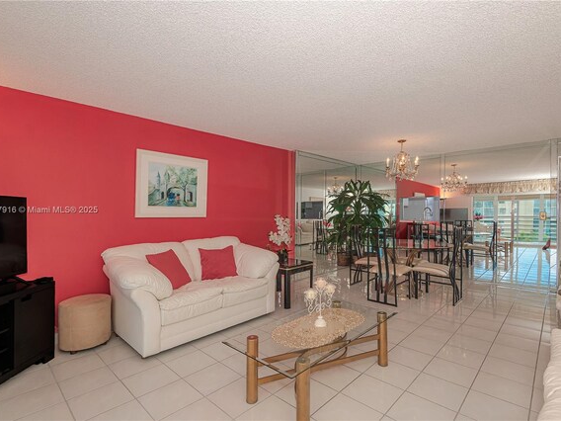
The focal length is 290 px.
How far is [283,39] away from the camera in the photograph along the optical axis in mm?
1957

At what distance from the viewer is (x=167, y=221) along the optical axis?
392 centimetres

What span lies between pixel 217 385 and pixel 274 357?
19.5 inches

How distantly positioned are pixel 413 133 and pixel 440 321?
262 centimetres

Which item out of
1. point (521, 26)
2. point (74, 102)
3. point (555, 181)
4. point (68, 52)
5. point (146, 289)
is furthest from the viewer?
point (555, 181)

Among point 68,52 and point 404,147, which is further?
point 404,147

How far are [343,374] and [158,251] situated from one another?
2371 mm

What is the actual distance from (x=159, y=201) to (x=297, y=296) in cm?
243

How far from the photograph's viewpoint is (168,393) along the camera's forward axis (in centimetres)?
208

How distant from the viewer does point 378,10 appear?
5.42 feet

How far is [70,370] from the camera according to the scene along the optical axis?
7.90 feet

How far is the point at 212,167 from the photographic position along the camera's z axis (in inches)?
173

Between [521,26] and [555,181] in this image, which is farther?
[555,181]

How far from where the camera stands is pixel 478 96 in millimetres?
2854

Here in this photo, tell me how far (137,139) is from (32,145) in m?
1.02

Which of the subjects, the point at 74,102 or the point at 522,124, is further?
the point at 522,124

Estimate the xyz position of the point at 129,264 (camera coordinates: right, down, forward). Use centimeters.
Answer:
(-144, 52, 279)

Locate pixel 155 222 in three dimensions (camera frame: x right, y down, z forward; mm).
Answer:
(-1636, 161, 3809)

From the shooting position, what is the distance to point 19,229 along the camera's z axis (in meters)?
2.53

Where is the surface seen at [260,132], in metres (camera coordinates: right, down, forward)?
(-0.30, -1.18, 4.36)

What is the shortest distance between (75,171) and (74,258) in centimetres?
94

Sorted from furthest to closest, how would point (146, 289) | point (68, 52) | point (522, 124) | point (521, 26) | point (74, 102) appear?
point (522, 124), point (74, 102), point (146, 289), point (68, 52), point (521, 26)

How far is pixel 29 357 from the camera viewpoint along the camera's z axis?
2363mm
